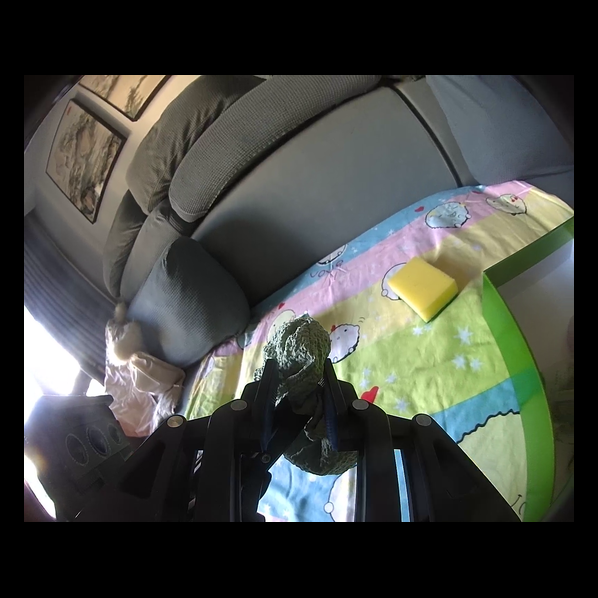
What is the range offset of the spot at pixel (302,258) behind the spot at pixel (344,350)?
The depth gap between the spot at pixel (344,350) and the farther spot at pixel (302,258) is 282 mm.

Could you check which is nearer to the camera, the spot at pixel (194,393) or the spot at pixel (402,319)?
Between the spot at pixel (194,393) and the spot at pixel (402,319), the one that comes first in depth is the spot at pixel (402,319).

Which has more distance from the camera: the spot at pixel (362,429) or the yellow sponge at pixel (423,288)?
Between the yellow sponge at pixel (423,288) and the spot at pixel (362,429), the one lying at greater depth is the yellow sponge at pixel (423,288).

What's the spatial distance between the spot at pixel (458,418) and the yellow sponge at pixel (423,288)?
The spot at pixel (458,418) and the yellow sponge at pixel (423,288) are 166 mm apart.

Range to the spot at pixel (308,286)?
The camera depth at the spot at pixel (308,286) is 531 mm.

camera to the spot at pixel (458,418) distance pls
In this image, the depth of the spot at pixel (458,418) is roughly 146 mm.

